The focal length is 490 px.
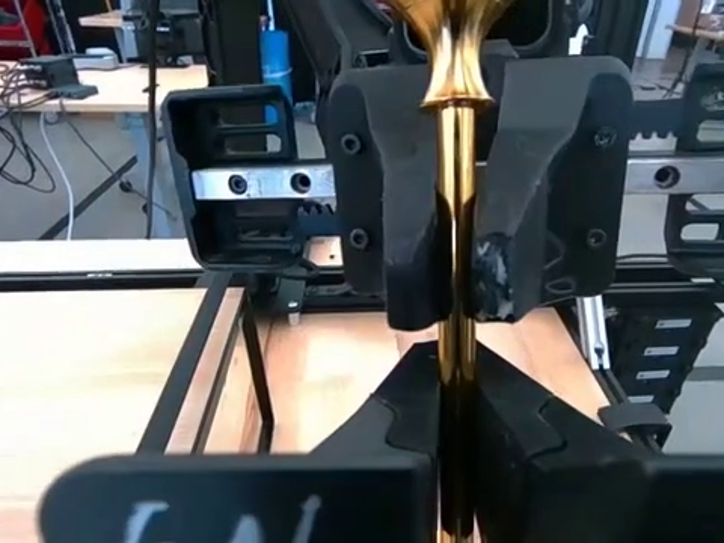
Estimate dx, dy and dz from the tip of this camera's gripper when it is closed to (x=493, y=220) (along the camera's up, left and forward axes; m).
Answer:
(0.029, -0.002, -0.029)

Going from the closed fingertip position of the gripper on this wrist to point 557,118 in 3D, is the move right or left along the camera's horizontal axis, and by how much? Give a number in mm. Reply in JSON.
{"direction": "right", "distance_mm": 23}

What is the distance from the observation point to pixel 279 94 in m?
0.150

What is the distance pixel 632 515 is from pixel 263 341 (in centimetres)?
51.0

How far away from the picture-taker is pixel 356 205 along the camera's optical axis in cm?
13.2

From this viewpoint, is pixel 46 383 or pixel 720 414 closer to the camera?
pixel 46 383

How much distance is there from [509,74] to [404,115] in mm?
27

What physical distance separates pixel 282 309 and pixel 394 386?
0.492 m

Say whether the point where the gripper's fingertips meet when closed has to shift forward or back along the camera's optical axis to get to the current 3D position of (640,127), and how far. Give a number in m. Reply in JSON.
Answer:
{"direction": "forward", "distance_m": 0.020}

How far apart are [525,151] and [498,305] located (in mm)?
37

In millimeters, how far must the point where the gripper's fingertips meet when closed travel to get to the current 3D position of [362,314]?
460

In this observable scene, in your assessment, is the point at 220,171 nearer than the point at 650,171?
No

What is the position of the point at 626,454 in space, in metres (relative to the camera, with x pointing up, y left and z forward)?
(-0.022, -0.031, 0.054)

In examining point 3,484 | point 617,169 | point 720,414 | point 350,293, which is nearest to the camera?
point 617,169

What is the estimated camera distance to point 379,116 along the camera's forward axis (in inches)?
4.59

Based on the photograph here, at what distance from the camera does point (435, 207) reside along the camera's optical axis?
8.5cm

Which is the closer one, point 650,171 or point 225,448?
point 650,171

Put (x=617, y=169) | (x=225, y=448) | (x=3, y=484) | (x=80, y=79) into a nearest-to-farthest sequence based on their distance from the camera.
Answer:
1. (x=617, y=169)
2. (x=3, y=484)
3. (x=225, y=448)
4. (x=80, y=79)

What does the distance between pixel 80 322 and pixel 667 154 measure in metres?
0.330

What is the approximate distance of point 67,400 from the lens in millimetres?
263

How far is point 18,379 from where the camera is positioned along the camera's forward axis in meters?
0.278

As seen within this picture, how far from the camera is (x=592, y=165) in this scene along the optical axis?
11.5 cm

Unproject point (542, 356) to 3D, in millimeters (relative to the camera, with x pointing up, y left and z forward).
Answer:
(-90, -191, 500)

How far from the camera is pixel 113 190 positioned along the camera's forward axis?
3.035 m

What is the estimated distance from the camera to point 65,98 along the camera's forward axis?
5.641 feet

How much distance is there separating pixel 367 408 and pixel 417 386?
10 millimetres

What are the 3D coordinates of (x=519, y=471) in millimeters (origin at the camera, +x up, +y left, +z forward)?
(-26, -21, 62)
